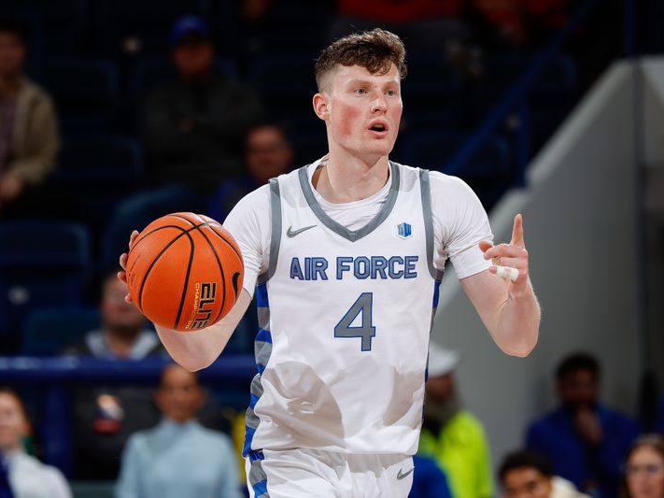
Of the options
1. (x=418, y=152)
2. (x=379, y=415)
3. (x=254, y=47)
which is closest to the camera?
(x=379, y=415)

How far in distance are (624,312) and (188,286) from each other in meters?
12.1

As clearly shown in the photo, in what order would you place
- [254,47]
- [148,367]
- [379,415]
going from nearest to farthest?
[379,415], [148,367], [254,47]

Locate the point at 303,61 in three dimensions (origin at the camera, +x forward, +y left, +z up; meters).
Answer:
(19.70, 0.20, 1.34)

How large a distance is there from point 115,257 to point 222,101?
5.97 ft

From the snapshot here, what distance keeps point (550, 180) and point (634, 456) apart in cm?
468

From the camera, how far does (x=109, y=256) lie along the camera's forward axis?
55.6 feet

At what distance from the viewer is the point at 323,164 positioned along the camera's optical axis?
8223mm

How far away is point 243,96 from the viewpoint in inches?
717

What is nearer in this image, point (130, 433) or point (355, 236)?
point (355, 236)

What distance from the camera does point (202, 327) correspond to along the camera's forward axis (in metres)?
7.51

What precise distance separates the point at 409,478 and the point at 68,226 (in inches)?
367

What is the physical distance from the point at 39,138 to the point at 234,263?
10898 mm

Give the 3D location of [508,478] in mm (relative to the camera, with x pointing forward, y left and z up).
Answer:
(13319, -849, -1105)

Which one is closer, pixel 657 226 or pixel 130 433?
pixel 130 433

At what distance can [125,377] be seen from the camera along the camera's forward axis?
13995mm

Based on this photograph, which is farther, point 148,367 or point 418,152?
point 418,152

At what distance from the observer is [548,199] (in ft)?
58.6

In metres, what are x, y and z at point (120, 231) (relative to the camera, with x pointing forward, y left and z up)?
(17.13, 1.31, 0.11)

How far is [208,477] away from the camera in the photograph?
13.3m

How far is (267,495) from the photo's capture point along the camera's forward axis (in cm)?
783

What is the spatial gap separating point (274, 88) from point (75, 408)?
6.27 metres

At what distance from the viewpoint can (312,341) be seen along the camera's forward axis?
7.72 metres
